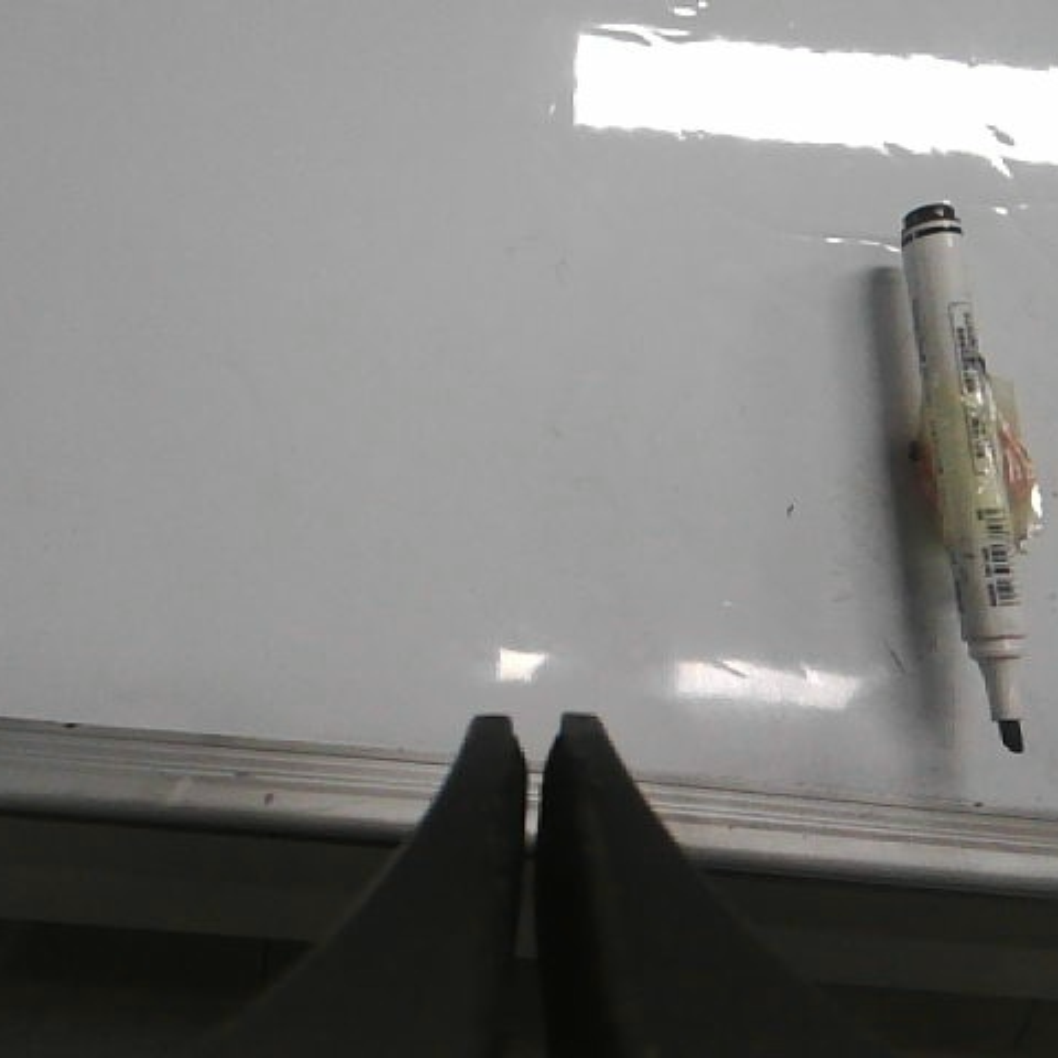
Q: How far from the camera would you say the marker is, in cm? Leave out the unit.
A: 26.5
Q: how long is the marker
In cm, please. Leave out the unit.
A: 13.4
